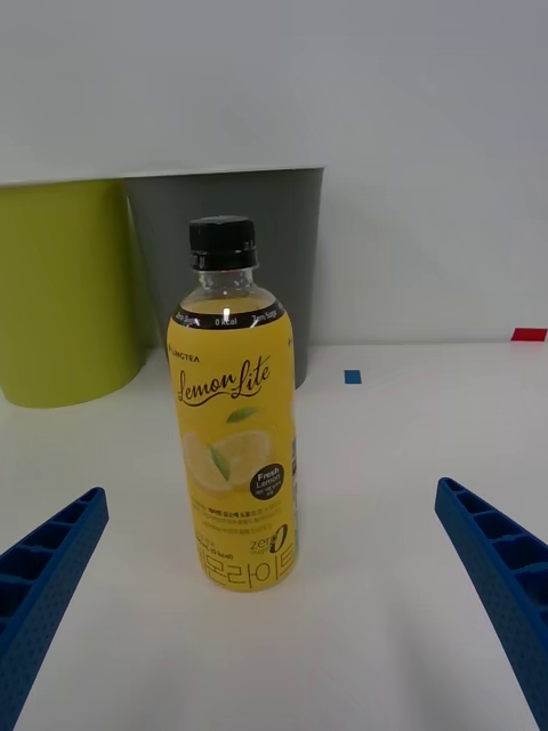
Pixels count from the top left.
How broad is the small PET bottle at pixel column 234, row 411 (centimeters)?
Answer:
5.8 cm
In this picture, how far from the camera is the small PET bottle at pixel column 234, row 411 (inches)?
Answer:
8.1 in
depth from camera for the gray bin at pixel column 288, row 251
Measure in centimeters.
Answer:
41.2 cm
